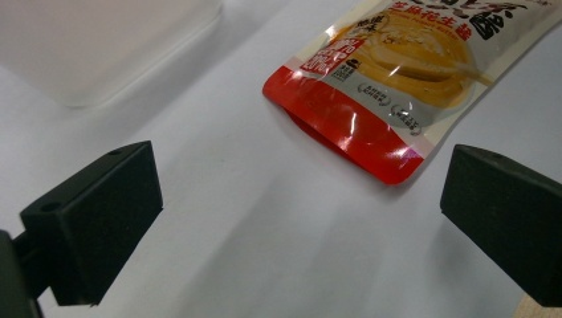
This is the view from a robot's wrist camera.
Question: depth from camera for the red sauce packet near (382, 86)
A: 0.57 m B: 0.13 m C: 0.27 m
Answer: B

